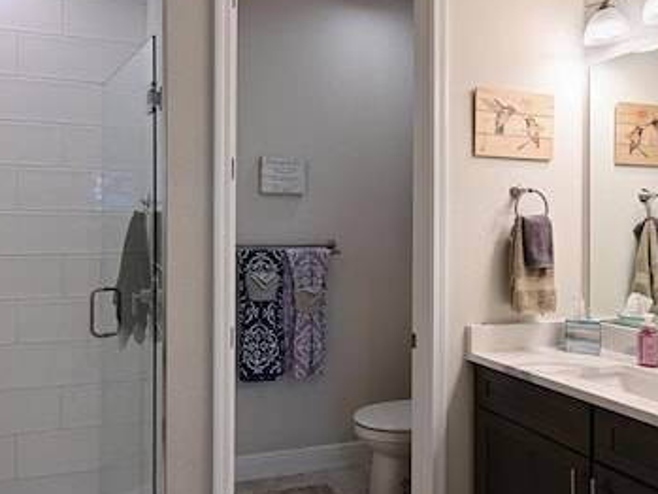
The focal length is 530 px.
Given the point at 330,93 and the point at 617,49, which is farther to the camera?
the point at 330,93

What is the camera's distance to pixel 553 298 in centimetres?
214

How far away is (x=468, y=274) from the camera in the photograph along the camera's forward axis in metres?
2.09

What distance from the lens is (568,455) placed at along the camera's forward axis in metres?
1.70

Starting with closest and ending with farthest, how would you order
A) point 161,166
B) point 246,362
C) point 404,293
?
point 161,166
point 246,362
point 404,293

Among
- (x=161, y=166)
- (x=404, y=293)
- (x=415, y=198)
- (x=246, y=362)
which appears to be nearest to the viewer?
(x=161, y=166)

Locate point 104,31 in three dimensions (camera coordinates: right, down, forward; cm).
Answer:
(-108, -103, 241)

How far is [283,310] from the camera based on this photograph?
282cm

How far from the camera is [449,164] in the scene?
6.70 feet

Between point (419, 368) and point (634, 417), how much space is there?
2.36 ft

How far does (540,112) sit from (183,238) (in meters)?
1.47

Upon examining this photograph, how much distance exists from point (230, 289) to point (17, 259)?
124cm

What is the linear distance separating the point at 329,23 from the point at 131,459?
96.7 inches

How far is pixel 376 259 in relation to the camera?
10.3 ft

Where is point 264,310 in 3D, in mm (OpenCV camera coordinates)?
(-352, 337, 2773)

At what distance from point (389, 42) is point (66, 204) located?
80.4 inches

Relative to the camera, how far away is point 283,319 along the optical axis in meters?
2.82

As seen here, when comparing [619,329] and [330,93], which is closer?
[619,329]

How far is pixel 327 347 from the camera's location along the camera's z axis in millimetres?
3003

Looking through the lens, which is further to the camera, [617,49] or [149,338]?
[617,49]

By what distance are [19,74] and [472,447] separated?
2.49 m

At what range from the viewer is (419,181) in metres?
2.06

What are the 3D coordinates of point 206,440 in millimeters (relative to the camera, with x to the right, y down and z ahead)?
(-400, 624, 1652)
